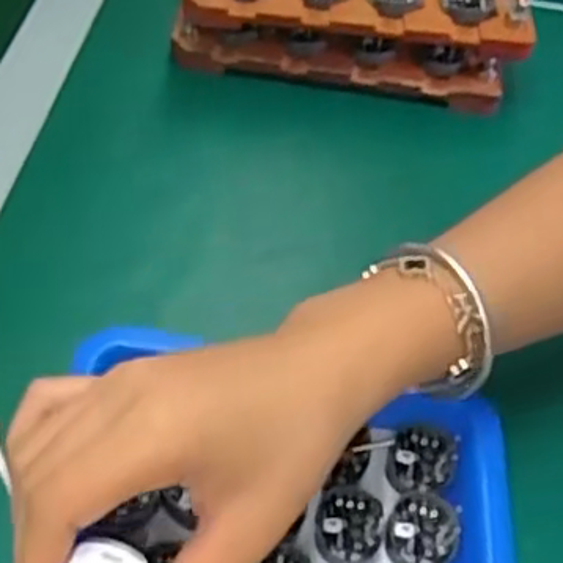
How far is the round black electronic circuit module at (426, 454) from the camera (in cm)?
37.2
